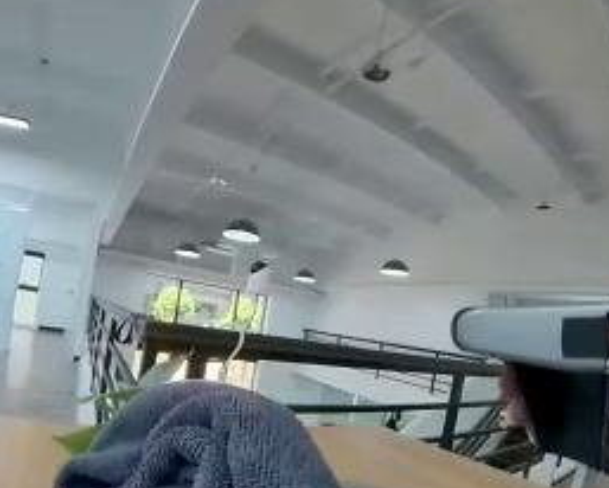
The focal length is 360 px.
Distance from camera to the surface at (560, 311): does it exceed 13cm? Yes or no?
Yes
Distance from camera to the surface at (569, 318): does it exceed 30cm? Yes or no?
No
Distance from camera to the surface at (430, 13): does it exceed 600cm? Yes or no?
No
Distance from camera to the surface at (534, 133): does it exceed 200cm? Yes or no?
Yes
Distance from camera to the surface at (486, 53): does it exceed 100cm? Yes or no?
Yes
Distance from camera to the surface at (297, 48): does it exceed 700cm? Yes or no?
No
